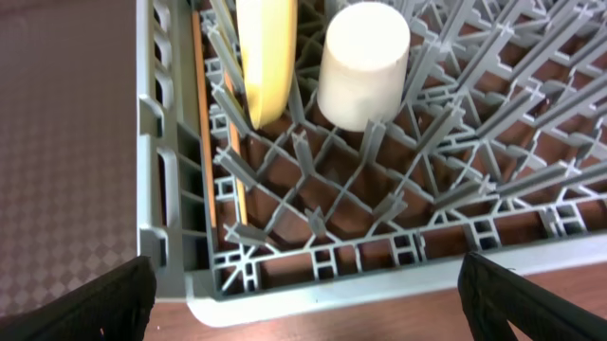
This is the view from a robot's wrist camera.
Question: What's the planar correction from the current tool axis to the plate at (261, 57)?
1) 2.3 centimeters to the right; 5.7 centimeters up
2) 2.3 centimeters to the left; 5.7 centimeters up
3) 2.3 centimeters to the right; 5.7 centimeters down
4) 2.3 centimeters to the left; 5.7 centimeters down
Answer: 2)

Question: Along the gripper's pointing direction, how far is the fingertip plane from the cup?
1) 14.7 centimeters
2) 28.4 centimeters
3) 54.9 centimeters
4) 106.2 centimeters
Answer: 1)

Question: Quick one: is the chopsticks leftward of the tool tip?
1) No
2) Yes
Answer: 2)

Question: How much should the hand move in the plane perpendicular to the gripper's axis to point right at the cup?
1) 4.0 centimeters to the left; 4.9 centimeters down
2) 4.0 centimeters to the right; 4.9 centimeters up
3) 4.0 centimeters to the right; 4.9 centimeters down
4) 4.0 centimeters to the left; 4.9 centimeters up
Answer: 2)

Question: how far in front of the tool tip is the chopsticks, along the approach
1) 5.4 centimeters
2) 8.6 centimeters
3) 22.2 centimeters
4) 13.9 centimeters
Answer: 3)

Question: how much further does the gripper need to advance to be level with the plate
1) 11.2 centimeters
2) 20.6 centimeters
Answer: 1)

